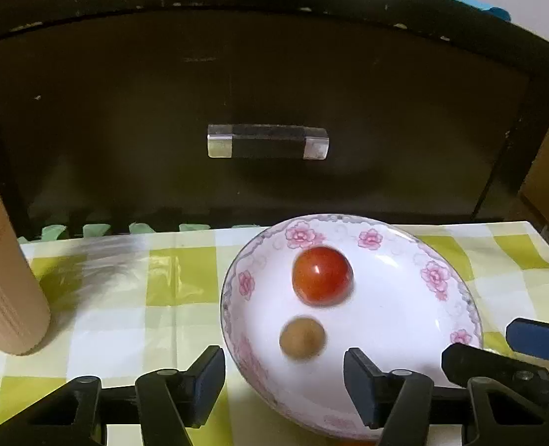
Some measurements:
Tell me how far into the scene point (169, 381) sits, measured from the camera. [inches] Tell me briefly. From where the picture was taken, point (169, 381) is about 4.0 inches away.
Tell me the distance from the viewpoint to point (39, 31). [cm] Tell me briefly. From the lens, point (39, 31) is about 20.1 centimeters away.
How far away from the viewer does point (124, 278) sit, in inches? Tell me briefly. The camera sees point (124, 278) at a depth of 10.8 inches.
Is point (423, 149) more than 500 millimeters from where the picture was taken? no
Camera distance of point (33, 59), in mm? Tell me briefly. The estimated depth of point (33, 59) from the camera is 214 millimeters.
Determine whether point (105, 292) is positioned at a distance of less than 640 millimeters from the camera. yes
